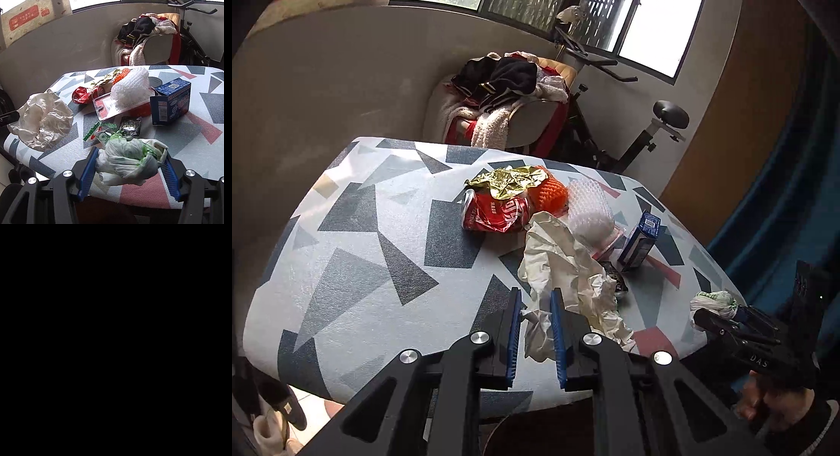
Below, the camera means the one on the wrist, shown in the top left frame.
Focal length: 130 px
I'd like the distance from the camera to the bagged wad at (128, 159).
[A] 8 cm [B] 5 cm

[A] 8 cm

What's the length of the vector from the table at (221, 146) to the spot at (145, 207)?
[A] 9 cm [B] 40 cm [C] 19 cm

[C] 19 cm

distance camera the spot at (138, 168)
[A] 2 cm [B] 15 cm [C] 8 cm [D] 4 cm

[C] 8 cm

